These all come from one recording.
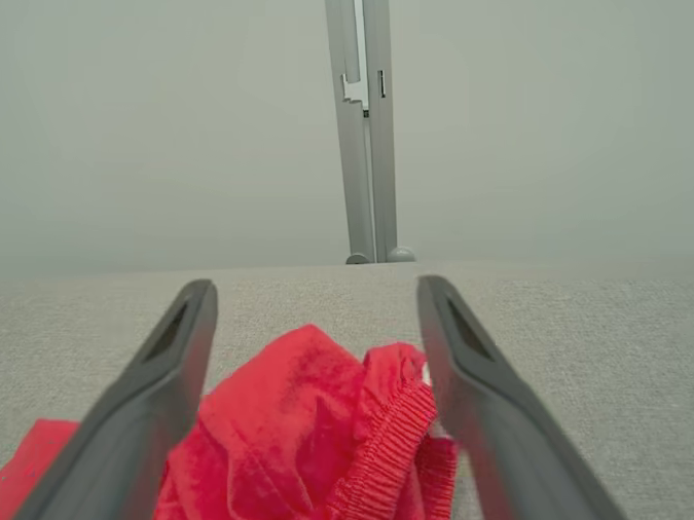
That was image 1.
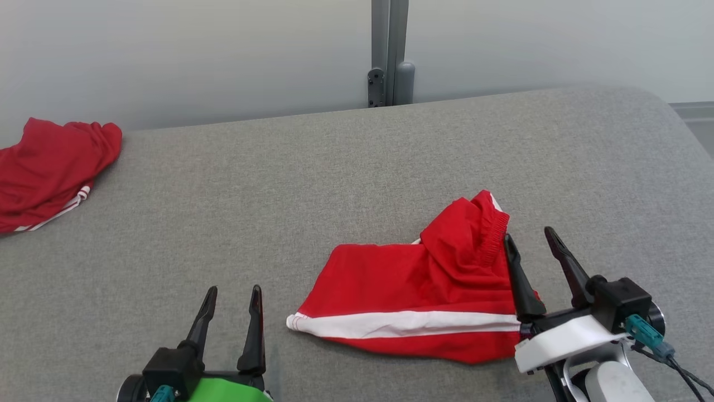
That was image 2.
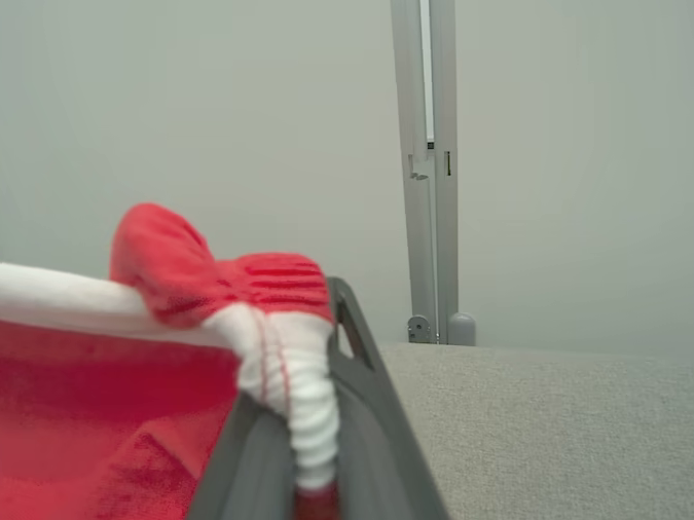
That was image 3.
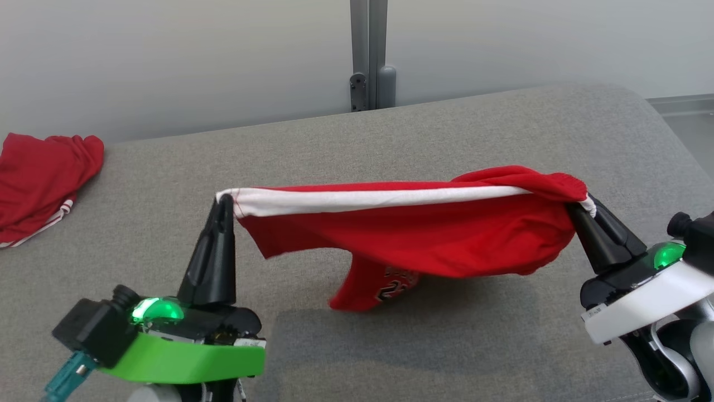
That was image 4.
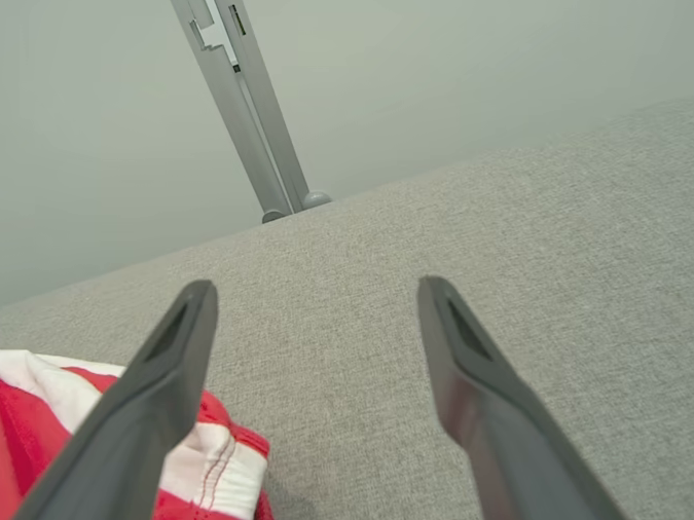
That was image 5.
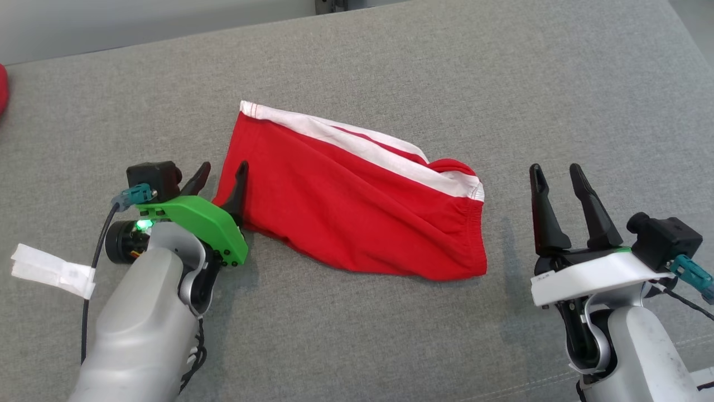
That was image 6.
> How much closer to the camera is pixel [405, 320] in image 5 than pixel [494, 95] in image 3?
0.410m
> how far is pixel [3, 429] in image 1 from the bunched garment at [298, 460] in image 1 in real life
Approx. 0.225m
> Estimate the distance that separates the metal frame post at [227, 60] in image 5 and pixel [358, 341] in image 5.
Approx. 0.476m
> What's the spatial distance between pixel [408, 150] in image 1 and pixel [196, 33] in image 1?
Approx. 0.330m
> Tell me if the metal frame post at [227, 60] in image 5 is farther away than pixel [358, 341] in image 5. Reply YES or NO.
YES
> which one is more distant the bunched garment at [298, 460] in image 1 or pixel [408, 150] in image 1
Pixel [408, 150] in image 1
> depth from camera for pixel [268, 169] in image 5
Approx. 0.691m
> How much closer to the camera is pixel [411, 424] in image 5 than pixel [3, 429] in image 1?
0.077m
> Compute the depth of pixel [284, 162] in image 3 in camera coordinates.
Approx. 0.785m
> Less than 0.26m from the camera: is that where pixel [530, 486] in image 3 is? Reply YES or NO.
NO
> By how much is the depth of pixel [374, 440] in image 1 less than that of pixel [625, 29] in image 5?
0.435m
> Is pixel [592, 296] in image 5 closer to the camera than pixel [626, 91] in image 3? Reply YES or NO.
YES
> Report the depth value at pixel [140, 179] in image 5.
Approx. 0.672m
